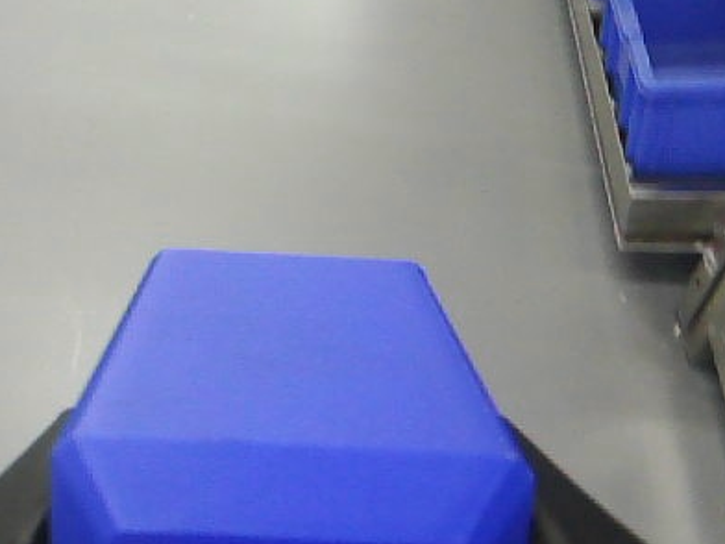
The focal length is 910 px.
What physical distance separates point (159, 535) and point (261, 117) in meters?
1.601

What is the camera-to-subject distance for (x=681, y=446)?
125.8 centimetres

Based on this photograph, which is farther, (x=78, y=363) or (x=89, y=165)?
(x=89, y=165)

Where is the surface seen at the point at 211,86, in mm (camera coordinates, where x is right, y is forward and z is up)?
(-281, 1687, 349)

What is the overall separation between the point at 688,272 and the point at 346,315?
1.441 meters

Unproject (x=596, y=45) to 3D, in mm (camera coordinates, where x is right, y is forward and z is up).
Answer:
(377, 1516, 368)

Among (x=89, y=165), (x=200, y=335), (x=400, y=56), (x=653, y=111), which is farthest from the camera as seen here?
(x=400, y=56)

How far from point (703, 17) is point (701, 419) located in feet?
2.038

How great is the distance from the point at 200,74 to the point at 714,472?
1.091m

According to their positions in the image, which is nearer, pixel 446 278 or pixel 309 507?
pixel 309 507

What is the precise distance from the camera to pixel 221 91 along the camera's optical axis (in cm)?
168.1

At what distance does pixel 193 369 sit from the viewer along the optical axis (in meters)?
0.102

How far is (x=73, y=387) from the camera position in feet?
4.013

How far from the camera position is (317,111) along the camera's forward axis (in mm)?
1665

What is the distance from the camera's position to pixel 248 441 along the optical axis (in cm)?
8.7

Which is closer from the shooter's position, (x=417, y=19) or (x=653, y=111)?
(x=653, y=111)

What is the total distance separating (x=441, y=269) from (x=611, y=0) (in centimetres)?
46.3

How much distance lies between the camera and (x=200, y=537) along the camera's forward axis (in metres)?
0.077

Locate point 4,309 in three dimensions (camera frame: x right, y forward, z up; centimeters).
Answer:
(-51.9, 129.9, -5.5)

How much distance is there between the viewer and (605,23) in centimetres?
144.7

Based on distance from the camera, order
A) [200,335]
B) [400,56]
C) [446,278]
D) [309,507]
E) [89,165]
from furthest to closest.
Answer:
[400,56] → [89,165] → [446,278] → [200,335] → [309,507]

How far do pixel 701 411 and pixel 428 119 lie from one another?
2.261 ft

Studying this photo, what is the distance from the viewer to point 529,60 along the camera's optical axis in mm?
1822
